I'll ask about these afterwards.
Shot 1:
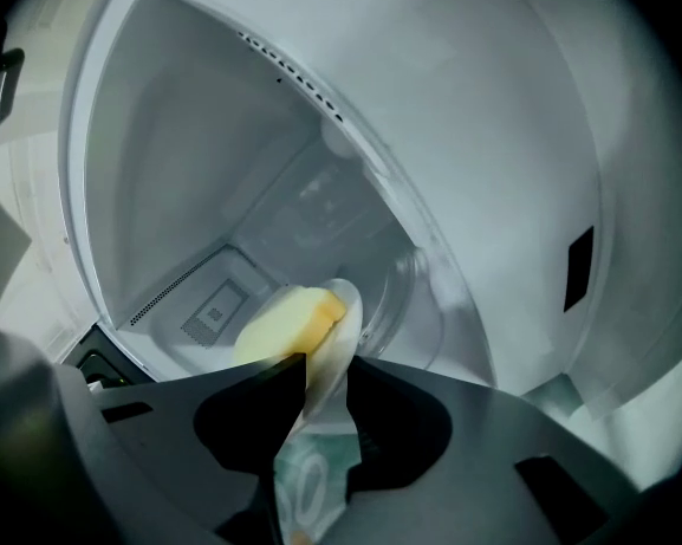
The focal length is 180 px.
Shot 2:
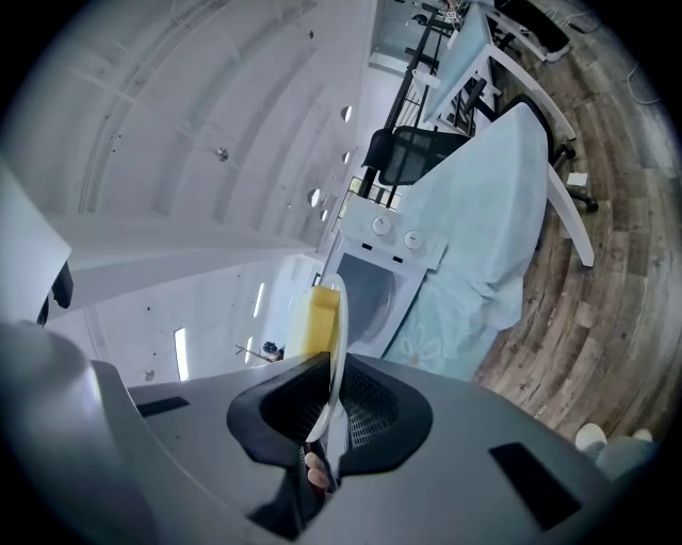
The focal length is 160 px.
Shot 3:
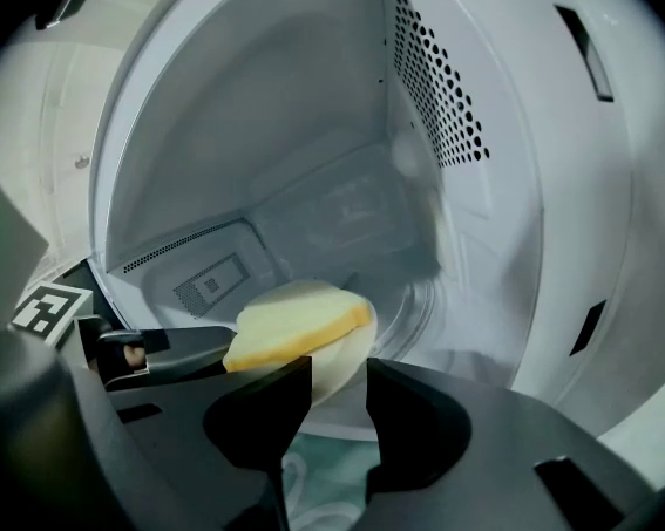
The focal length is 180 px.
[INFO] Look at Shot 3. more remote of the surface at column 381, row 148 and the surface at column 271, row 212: The surface at column 271, row 212
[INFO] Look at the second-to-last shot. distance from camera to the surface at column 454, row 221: 13.2 inches
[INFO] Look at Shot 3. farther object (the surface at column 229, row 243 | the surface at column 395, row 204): The surface at column 229, row 243
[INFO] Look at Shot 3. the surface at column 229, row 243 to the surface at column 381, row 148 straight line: 11.8 inches
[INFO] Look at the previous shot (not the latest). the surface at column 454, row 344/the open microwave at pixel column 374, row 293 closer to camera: The surface at column 454, row 344
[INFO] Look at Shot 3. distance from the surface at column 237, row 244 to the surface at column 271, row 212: 3.5 inches
